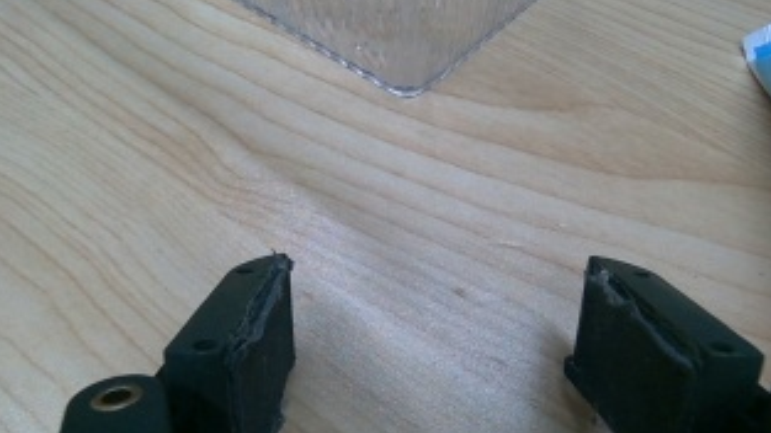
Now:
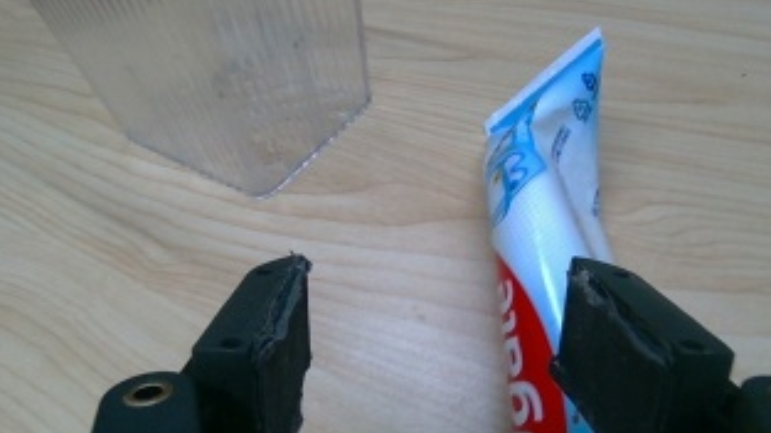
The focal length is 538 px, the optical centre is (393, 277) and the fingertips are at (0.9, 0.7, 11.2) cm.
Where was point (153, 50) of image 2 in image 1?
out of view
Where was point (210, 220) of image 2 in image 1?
[322, 117]
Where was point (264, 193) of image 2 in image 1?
[408, 88]
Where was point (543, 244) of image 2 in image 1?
out of view
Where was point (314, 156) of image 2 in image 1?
[481, 44]
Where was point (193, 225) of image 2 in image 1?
[294, 120]
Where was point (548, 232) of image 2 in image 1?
out of view
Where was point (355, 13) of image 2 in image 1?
out of view
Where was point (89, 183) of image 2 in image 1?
[122, 26]
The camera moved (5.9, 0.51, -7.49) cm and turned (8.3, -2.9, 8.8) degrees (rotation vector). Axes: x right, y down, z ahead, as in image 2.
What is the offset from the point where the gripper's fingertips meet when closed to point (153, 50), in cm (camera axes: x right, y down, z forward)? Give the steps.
Match in image 1: out of view, so can't triangulate
Depth ≈ 18.4 cm
Right of the camera ≈ -8.3 cm
Down from the camera ≈ -7.9 cm
Offset = (right, down, depth) - fingertips = (-8.3, -7.9, 18.4) - (0.9, 0.7, 11.2) = (-9.2, -8.6, 7.2) cm
Between the fingers? no
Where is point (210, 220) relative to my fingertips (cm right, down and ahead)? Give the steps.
Match in image 1: (322, 117)
Lens distortion: small
Corrected for the turn = (322, 117) rotated by (-8.3, 2.9, -8.8) degrees = (334, 209)
Parallax in x = 334 - 210 = 124 px
Pixels from centre = 334 - 393 = -59 px
Depth = (focal length · move right - pixels from centre · move ahead) / parallax = (538 · 5.9 - (-59) · (-7.49)) / 124 = (3174.2 - 441.91) / 124 = 2732.29 / 124 = 22.0 cm
Right of the camera = (x - centre x) · depth / focal length = (210 - 393) · 22.0 / 538 = -7.5 cm
Down from the camera = (y - centre y) · depth / focal length = (220 - 277) · 22.0 / 538 = -2.3 cm
Offset = (right, down, depth) - fingertips = (-7.5, -2.3, 22.0) - (0.9, 0.7, 11.2) = (-8.4, -3.0, 10.8) cm
Between the fingers? no
